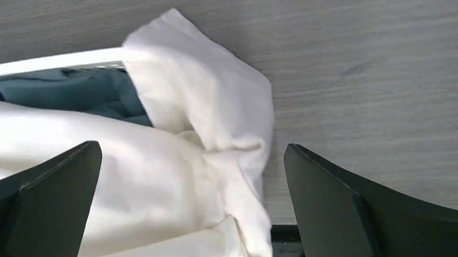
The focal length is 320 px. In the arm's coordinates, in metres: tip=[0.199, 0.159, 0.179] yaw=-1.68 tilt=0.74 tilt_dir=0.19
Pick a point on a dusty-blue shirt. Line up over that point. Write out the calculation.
Dusty-blue shirt: pixel (63, 91)
Spot straight below the gripper: (221, 121)
Gap right in the image ≈ -0.131 m
Gap up in the image ≈ 0.016 m
Image right, in the arm's axes = (cos(yaw), sin(yaw)) = (cos(-1.68), sin(-1.68)) = (-0.109, -0.994)
Image up, in the arm's axes = (-sin(yaw), cos(yaw)) = (0.994, -0.109)
Move = gap right × image right + gap up × image up = -0.131 × (-0.109, -0.994) + 0.016 × (0.994, -0.109) = (0.030, 0.128) m
Goal = tip + move = (0.199, 0.159) + (0.030, 0.128) = (0.229, 0.287) m
Length of the move = √(0.030² + 0.128²) = 0.131 m
Lined up before moving (within 0.02 m)? 0.131 ≥ 0.02, so no
